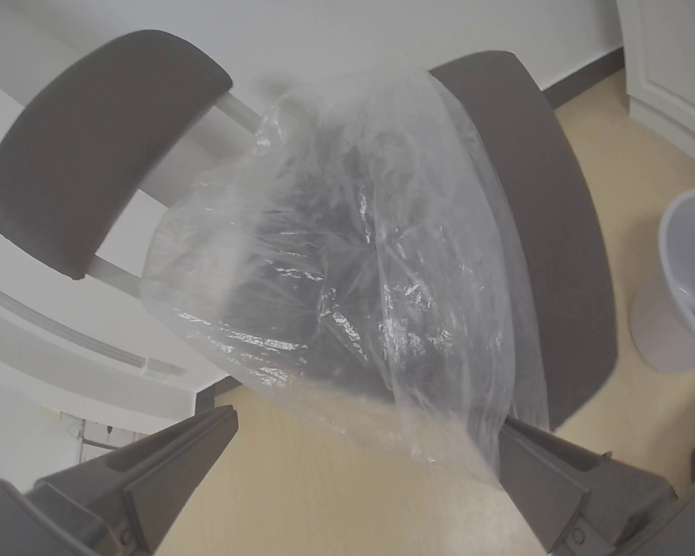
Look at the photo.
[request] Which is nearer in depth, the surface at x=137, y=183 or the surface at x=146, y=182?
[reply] The surface at x=137, y=183.
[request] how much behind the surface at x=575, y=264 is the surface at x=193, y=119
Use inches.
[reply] 7.6 in.
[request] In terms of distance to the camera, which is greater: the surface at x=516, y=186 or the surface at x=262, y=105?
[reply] The surface at x=262, y=105.
